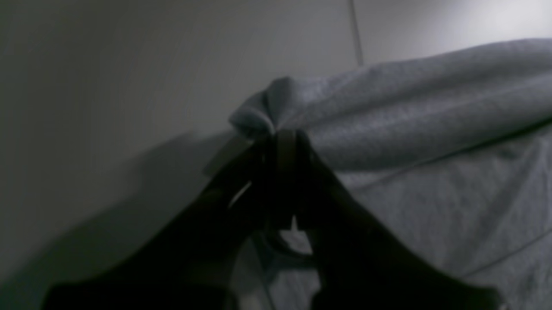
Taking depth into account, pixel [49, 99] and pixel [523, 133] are 292 mm apart.
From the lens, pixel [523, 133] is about 161 mm away.
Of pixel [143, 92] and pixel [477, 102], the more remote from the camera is pixel [477, 102].
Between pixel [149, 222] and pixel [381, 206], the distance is 135 mm.
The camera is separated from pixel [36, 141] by 118 mm.
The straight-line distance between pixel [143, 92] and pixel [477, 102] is 202 mm.
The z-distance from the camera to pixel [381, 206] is 146 mm.
